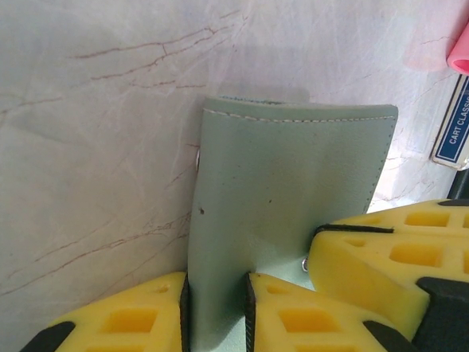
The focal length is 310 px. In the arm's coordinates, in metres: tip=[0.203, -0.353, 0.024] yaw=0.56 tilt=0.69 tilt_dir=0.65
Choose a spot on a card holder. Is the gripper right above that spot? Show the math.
Card holder: pixel (283, 186)
Spot straight below the gripper: (217, 288)
Gap right in the picture ≈ 0.014 m
Gap up in the picture ≈ 0.033 m
Picture right, in the arm's axes = (cos(yaw), sin(yaw)) = (cos(0.56), sin(0.56)) = (0.847, 0.531)
Picture up, in the arm's axes = (-sin(yaw), cos(yaw)) = (-0.531, 0.847)
Move = gap right × picture right + gap up × picture up = 0.014 × (0.847, 0.531) + 0.033 × (-0.531, 0.847) = (-0.006, 0.035) m
Goal = tip + move = (0.203, -0.353) + (-0.006, 0.035) = (0.197, -0.318) m
Length of the move = √((-0.006)² + 0.035²) = 0.036 m
Lined up (within 0.02 m)? 0.036 ≥ 0.02, so no
